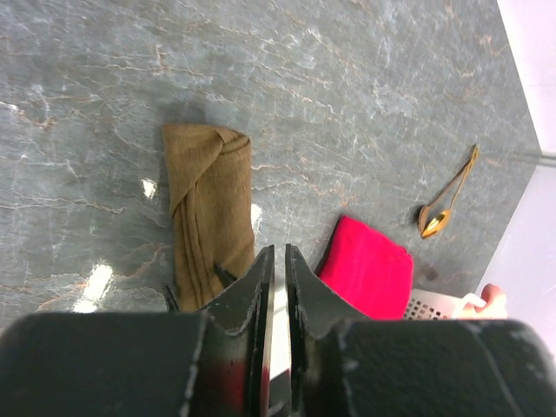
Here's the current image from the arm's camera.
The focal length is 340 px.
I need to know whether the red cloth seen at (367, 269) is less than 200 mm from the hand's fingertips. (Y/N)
N
